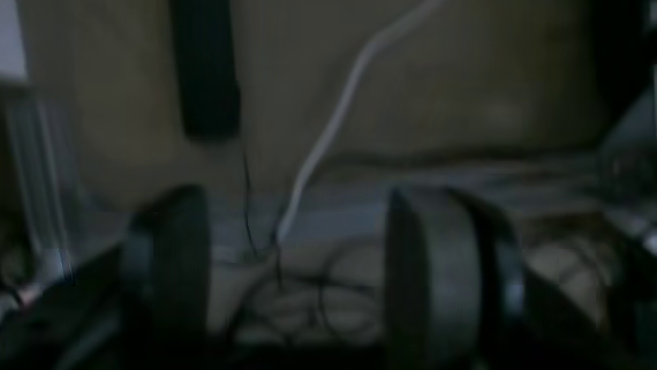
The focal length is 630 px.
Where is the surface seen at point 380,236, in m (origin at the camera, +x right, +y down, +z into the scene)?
(0.067, 0.069, 0.805)

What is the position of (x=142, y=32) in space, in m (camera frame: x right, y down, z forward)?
(-0.249, -0.200, 0.862)

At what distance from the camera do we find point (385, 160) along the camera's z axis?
803mm

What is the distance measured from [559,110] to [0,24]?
70.3cm

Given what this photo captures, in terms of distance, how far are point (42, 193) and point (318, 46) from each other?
42.9cm

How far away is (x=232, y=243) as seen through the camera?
33.67 inches

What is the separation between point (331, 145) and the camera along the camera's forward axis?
0.82 metres

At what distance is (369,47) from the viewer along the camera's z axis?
0.80m

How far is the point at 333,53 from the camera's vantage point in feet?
2.68

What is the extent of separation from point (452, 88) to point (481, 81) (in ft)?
0.11

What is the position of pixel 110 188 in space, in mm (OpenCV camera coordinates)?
(-310, 7, 887)

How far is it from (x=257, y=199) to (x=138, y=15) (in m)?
0.29

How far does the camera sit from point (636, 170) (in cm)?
71.2

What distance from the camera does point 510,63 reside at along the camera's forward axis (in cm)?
76.1

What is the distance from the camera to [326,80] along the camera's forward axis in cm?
82.0

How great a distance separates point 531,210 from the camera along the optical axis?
751 mm

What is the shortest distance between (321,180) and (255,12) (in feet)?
0.76
